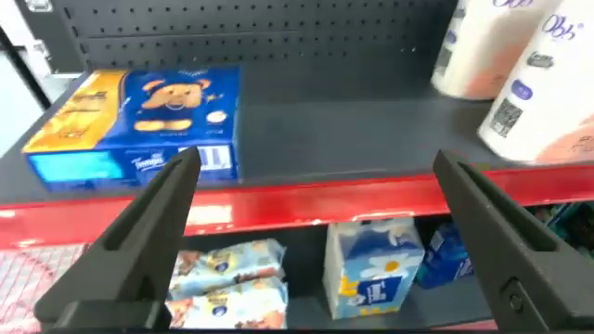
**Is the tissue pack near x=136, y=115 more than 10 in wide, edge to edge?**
Nope.

